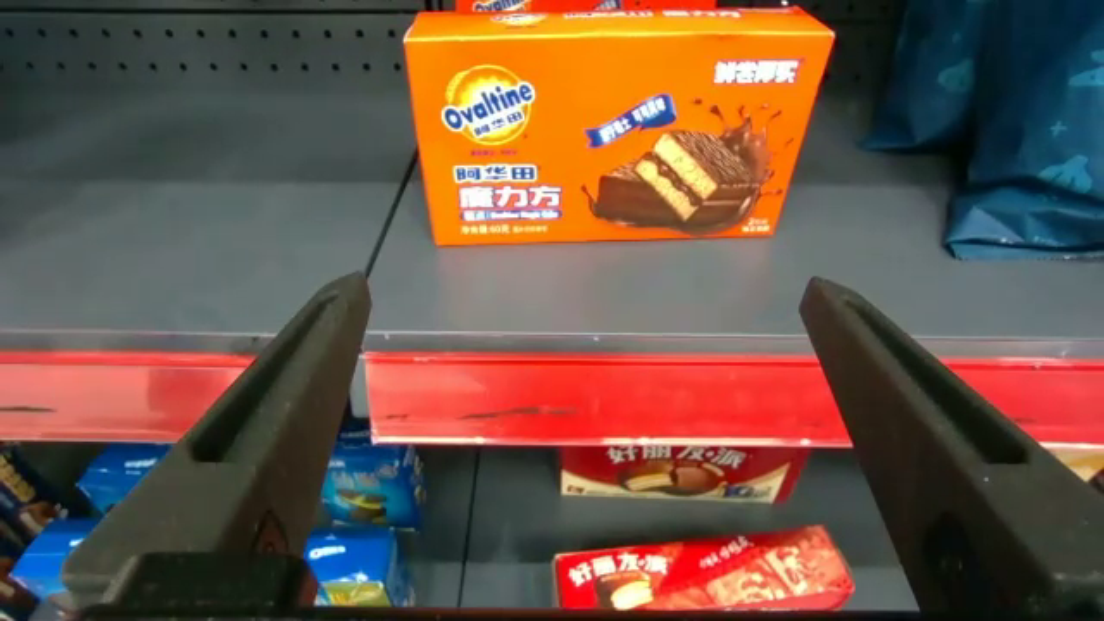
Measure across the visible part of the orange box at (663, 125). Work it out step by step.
Physical size ≈ 21.2 cm
Edges: (417, 128), (807, 124)
Size in pixels = √((807 − 417)² + (128 − 124)²) = 390 px
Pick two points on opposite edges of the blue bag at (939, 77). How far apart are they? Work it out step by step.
Physical size ≈ 5.7 cm
Edges: (894, 63), (973, 88)
Size in pixels = √((973 − 894)² + (88 − 63)²) = 83 px
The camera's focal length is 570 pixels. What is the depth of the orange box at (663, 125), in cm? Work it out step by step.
Depth = focal length × physical size / size in pixels = 570 × 21.2 / 390 = 31.0 cm
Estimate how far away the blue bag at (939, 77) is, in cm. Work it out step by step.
Depth = focal length × physical size / size in pixels = 570 × 5.7 / 83 = 39.1 cm
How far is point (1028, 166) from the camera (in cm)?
30.0
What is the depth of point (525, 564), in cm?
55.3
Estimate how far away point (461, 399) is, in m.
0.259
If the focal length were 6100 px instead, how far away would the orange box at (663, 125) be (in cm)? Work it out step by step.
Depth = focal length × physical size / size in pixels = 6100 × 21.2 / 390 = 331.6 cm
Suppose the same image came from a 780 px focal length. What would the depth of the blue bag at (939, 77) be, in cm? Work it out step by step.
Depth = focal length × physical size / size in pixels = 780 × 5.7 / 83 = 53.6 cm
